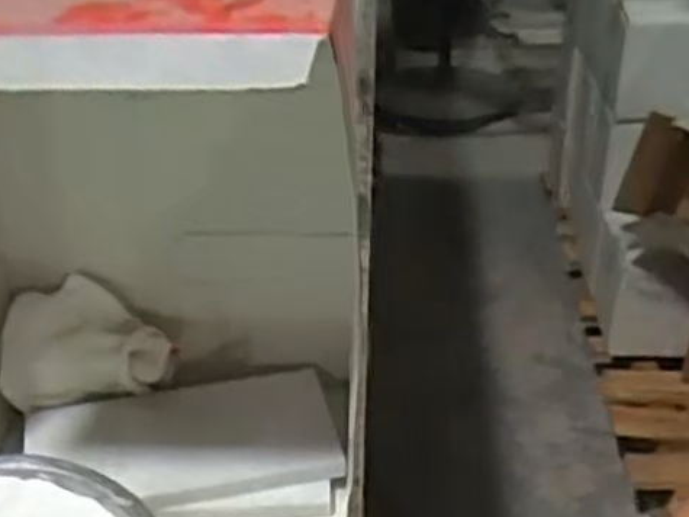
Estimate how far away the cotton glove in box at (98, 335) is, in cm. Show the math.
Opposite edges: (0, 347), (177, 348)
Actual span ≈ 9.2 cm
Span in the image = √((177 - 0)² + (348 - 347)²) = 177 px
Focal length ≈ 1030 px
Depth = focal length · actual span / span in the image = 1030 · 9.2 / 177 = 53.5 cm
